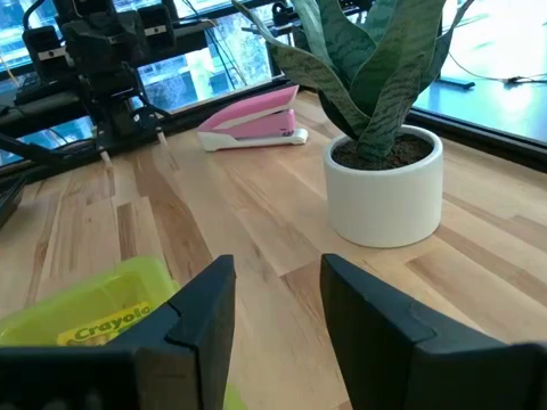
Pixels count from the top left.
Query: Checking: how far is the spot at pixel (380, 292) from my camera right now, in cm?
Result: Around 8.1 centimetres
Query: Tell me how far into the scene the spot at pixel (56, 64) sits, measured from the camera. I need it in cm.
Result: Around 45.0 centimetres
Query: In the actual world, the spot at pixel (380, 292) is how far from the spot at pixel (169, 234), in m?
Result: Around 0.350 metres
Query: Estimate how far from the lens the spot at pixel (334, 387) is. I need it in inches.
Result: Around 8.8 inches
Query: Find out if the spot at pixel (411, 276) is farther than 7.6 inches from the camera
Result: Yes
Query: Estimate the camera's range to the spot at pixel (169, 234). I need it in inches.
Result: Around 15.8 inches
